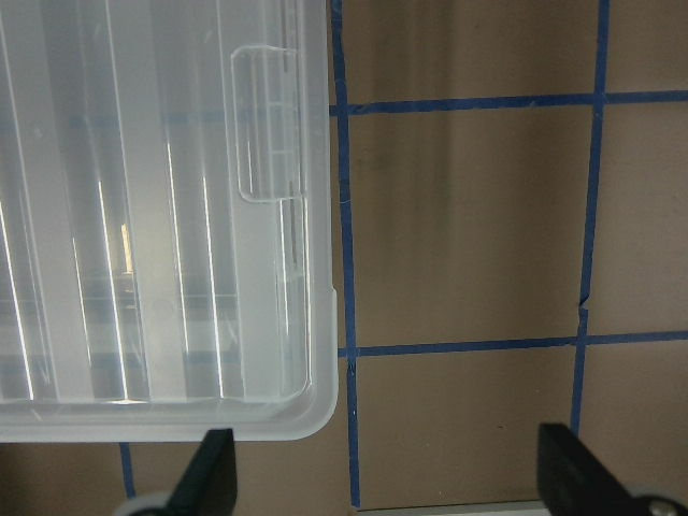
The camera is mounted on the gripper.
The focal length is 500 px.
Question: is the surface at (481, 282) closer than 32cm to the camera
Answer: No

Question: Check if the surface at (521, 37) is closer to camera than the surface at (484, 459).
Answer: Yes

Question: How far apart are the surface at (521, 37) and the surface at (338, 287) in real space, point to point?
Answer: The Euclidean distance from the surface at (521, 37) to the surface at (338, 287) measures 28.5cm.

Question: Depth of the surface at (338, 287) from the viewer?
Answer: The estimated depth of the surface at (338, 287) from the camera is 49.5cm.

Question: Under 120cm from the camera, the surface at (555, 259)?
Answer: Yes

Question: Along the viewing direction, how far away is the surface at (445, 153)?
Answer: The camera sees the surface at (445, 153) at a depth of 46.8cm.

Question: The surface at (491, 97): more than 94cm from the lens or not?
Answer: No

